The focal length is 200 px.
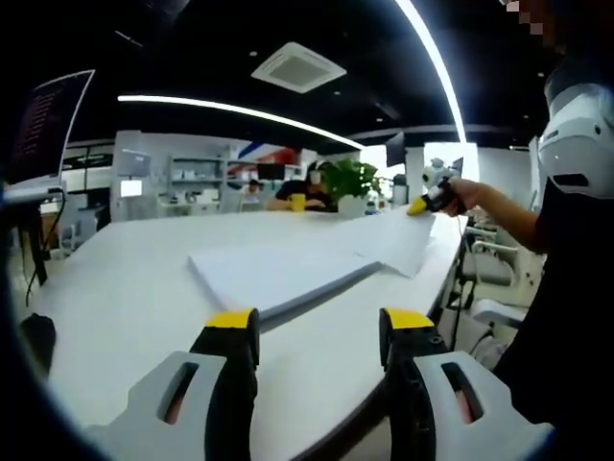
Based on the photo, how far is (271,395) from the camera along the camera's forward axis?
9.2cm

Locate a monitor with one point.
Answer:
(48, 120)

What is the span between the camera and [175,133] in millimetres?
3873

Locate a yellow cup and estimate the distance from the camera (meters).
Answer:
(297, 202), 1.361 meters

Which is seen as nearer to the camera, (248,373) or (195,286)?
(248,373)

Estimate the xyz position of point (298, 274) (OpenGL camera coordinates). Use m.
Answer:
(-0.023, -0.064, -0.256)

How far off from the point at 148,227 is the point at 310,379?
0.88 meters

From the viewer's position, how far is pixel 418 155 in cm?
509.8

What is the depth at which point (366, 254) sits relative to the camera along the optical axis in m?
0.35

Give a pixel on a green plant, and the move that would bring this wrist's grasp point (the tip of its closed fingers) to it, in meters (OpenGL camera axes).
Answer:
(353, 179), offset (0.178, 0.266, -0.808)

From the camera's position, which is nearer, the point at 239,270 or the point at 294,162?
the point at 239,270

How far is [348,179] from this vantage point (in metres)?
0.94

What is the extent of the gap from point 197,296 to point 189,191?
17.222 ft

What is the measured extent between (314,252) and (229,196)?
7.548 feet

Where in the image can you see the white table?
(125, 288)

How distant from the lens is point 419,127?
171.35 inches

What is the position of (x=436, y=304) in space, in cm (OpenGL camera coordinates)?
(17.1, -11.4, -23.5)

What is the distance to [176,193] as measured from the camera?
411.8 centimetres

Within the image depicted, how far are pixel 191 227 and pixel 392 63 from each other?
315.1cm

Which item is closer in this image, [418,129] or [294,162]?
[418,129]

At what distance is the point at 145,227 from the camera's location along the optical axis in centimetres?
62.9
